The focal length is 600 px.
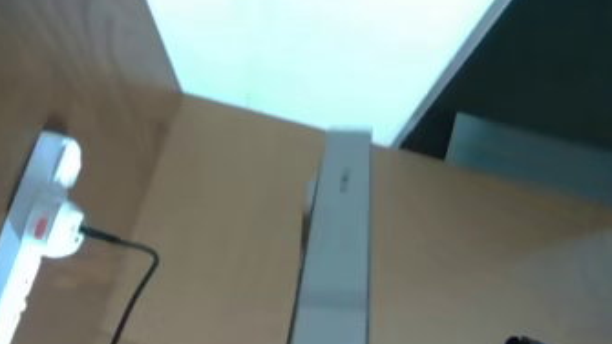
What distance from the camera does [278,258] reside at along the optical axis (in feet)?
3.02

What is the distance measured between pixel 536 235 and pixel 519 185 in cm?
7.9

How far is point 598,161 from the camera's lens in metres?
0.98

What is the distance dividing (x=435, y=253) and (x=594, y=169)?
0.28 meters

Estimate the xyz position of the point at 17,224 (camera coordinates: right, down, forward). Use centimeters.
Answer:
(-25.3, 4.6, 49.3)

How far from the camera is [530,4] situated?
0.67m

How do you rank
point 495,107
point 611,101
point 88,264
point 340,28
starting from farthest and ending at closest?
1. point 495,107
2. point 611,101
3. point 88,264
4. point 340,28

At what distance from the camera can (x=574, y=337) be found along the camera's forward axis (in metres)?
0.90

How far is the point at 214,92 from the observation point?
3.167ft

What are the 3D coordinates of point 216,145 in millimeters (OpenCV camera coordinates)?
(-150, -44, 971)

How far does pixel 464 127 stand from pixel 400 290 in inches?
11.14

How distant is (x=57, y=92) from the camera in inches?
20.95

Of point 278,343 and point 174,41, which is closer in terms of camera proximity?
point 174,41

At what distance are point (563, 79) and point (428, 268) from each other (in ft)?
1.06

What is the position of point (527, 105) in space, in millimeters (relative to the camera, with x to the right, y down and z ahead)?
(317, -98, 908)

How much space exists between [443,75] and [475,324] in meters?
0.39

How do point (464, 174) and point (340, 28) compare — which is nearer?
point (340, 28)

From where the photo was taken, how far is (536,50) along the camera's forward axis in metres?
0.76

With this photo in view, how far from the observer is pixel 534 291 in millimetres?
916

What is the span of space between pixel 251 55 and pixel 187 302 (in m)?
0.39

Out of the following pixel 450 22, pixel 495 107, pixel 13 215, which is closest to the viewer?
pixel 13 215

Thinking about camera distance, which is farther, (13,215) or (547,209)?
(547,209)

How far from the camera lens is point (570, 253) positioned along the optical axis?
93.5 centimetres
